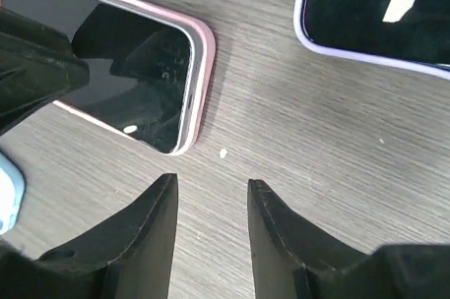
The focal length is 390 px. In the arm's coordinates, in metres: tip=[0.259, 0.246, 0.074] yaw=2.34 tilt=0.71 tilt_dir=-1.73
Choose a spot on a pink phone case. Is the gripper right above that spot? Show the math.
Pink phone case: pixel (200, 33)
Spot straight below the gripper: (266, 143)
Error right in the picture: about -0.031 m
Error up in the picture: about 0.055 m
Picture right, in the arm's axes = (cos(yaw), sin(yaw)) = (cos(2.34), sin(2.34)) = (-0.696, 0.718)
Picture up, in the arm's axes = (-sin(yaw), cos(yaw)) = (-0.718, -0.696)
Move = error right * picture right + error up * picture up = -0.031 * (-0.696, 0.718) + 0.055 * (-0.718, -0.696) = (-0.018, -0.061) m
Goal = tip + move = (0.259, 0.246) + (-0.018, -0.061) = (0.241, 0.185) m
Length of the move = sqrt((-0.018)^2 + (-0.061)^2) = 0.064 m
Lined up (within 0.02 m)? 0.064 >= 0.02, so no
